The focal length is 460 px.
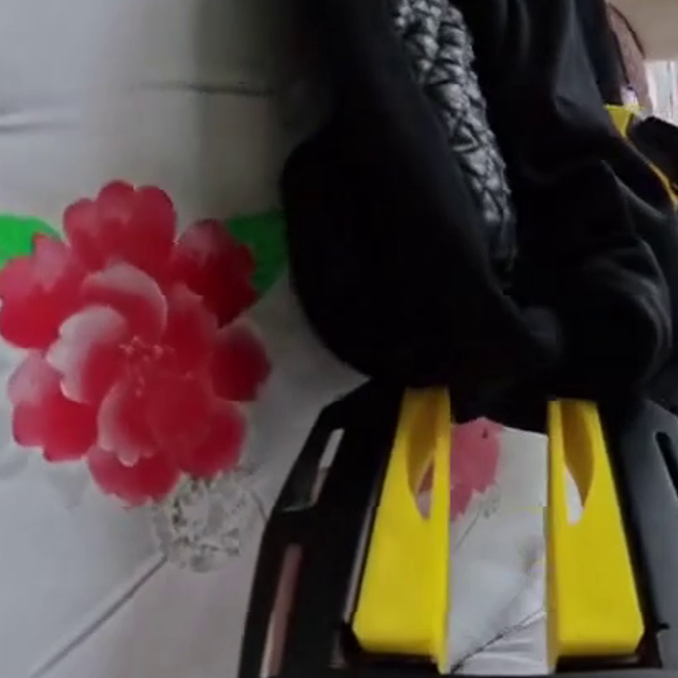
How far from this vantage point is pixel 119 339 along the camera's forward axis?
0.415ft

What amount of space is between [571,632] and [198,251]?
0.135 metres

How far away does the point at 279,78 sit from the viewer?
0.512 ft

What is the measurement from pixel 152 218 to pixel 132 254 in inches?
0.46

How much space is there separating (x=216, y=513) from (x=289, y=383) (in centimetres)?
5.1

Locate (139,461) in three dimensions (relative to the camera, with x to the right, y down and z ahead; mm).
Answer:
(-59, 33, 130)

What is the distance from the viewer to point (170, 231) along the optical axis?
5.34 inches

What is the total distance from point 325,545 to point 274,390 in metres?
0.091

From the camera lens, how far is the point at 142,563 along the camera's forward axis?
5.02 inches

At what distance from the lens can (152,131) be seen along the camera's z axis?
128mm

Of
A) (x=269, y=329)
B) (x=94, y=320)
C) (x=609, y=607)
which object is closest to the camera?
(x=609, y=607)

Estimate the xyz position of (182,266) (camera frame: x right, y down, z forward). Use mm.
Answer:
(-48, -21, 139)

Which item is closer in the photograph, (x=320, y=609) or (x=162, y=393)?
(x=320, y=609)

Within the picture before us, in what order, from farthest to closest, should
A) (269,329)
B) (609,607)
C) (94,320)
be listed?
(269,329), (94,320), (609,607)

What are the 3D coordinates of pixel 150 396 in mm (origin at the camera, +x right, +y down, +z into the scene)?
(-55, 15, 133)

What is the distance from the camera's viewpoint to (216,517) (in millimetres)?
147

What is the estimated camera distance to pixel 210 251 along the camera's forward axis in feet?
0.476

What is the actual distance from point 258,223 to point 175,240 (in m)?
0.030

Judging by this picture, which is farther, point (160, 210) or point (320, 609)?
point (160, 210)

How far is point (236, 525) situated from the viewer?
151 millimetres

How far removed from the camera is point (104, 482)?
122mm

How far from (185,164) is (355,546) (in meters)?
0.117
